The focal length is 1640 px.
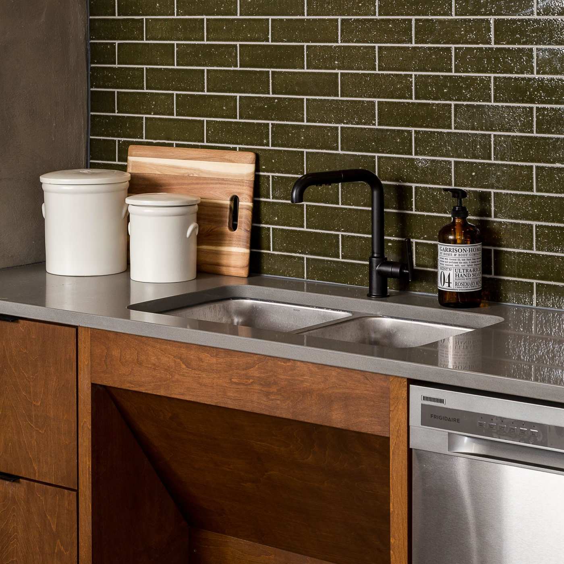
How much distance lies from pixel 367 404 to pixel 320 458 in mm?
275

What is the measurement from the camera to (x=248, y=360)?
3.30m

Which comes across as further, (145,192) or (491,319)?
(145,192)

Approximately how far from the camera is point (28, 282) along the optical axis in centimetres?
430

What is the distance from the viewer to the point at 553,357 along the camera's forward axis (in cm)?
299

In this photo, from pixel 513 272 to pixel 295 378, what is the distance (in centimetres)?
81

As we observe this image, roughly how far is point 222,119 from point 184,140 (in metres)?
0.18

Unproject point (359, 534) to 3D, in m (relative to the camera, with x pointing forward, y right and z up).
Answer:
(3.43, 0.16, -0.53)

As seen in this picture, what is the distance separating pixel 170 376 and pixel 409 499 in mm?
701

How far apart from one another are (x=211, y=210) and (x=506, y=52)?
3.66 feet

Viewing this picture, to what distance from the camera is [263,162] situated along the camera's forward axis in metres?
4.40

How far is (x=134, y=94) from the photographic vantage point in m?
4.79

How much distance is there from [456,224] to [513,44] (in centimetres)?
42

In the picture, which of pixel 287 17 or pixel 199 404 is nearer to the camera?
pixel 199 404

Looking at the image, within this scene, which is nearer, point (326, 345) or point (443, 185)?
point (326, 345)

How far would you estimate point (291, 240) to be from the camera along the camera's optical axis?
437 centimetres

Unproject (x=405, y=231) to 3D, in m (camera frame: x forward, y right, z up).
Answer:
(4.02, 0.30, 0.13)

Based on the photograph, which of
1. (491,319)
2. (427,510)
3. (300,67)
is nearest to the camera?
(427,510)

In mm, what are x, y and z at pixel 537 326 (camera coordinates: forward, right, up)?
(3443, 537, -93)

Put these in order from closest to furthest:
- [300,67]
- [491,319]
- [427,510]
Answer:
1. [427,510]
2. [491,319]
3. [300,67]

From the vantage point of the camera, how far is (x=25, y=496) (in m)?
3.97

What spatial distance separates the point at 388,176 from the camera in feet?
13.2

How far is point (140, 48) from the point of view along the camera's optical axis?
473cm
